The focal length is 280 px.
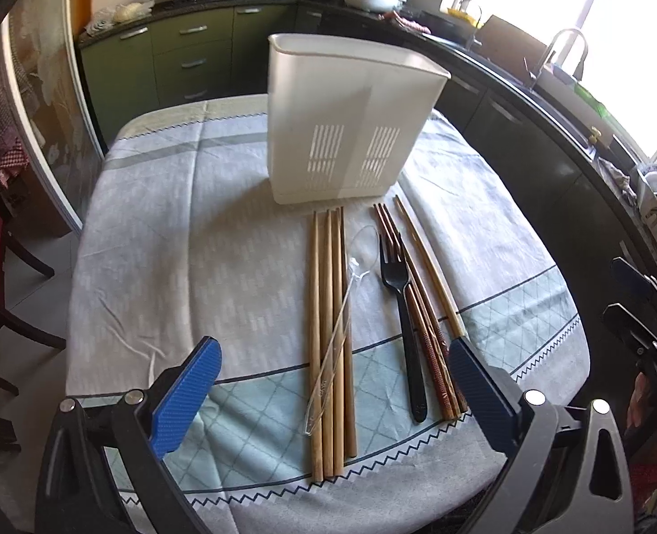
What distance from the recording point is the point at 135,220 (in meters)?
0.23

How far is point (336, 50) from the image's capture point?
7.23 inches

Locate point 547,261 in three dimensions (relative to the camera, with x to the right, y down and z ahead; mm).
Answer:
(325, -7, 315)

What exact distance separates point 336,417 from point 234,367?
0.276 feet

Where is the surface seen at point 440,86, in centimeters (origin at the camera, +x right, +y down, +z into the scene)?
(9.2, -15.1, 17.9)

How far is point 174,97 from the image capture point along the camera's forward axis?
1.23 meters

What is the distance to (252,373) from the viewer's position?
0.622 ft

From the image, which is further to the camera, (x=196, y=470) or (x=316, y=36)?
(x=316, y=36)

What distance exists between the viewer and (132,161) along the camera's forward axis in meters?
0.28

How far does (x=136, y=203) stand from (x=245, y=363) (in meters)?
0.21

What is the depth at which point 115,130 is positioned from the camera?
3.713 ft

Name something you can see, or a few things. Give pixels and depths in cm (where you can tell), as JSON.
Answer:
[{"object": "white slotted utensil holder", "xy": [350, 123], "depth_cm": 20.1}, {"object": "black plastic fork", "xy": [404, 319], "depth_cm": 22.8}, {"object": "clear plastic spoon", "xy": [336, 324]}]

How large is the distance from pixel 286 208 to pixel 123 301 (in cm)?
18.4

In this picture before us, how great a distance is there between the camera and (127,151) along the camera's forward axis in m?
0.28

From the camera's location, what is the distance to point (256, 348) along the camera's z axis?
0.20 metres

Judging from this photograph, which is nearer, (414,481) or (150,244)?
(414,481)

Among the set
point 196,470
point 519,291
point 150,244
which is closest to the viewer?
point 196,470

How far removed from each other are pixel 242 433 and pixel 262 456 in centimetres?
2.3
